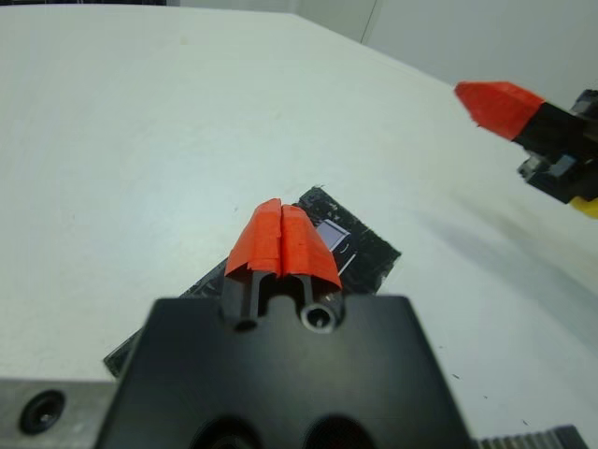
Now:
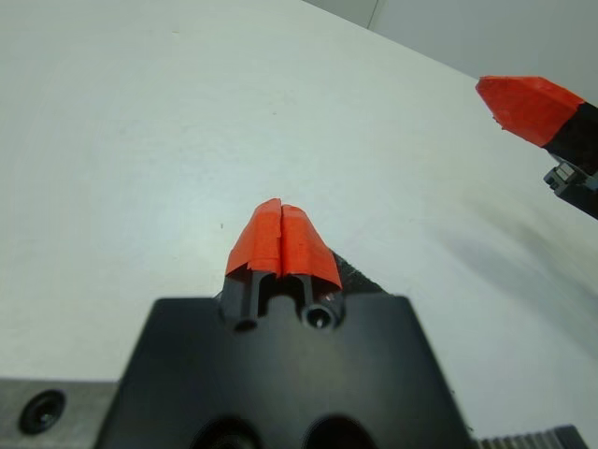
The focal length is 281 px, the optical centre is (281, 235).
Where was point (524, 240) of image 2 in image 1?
[507, 230]
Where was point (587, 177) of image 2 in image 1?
[550, 165]
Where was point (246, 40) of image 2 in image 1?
[248, 56]
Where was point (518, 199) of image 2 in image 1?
[502, 195]
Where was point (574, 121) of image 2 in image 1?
[537, 117]
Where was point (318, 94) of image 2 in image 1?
[316, 103]
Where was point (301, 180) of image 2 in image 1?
[303, 177]
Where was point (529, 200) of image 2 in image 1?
[512, 195]
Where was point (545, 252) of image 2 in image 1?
[526, 239]
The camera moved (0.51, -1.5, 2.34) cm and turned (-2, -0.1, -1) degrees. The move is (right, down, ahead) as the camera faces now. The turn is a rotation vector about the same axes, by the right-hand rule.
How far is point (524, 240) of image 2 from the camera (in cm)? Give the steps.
Match in image 1: (507, 230)
Lens distortion: small
Corrected for the turn = (507, 230) rotated by (2, 0.1, 1) degrees = (508, 224)
Disparity in x = 508 - 524 = -16 px
Pixels from centre = 508 - 281 = 227 px
Depth = (focal length * move right - pixels from centre * move ahead) / disparity = (281 * 0.51 - 227 * 2.34) / (-16) = (143.31 - 531.18) / (-16) = -387.87 / (-16) = 24.2 cm
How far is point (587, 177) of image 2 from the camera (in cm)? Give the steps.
Match in image 1: (550, 165)
Lens distortion: too large to triangulate
Estimated depth ~ 14.3 cm
